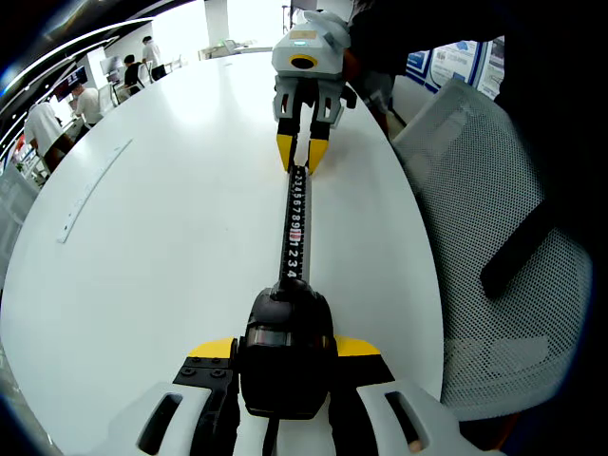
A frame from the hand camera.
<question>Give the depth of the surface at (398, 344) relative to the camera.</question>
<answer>15.2 cm.</answer>
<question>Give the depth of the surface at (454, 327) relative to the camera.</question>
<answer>16.2 cm.</answer>
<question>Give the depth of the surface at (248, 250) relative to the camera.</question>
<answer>19.7 cm.</answer>
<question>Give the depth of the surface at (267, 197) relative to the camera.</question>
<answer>23.2 cm.</answer>
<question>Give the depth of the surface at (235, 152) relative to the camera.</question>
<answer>27.8 cm.</answer>
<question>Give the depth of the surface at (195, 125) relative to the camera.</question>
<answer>33.4 cm.</answer>
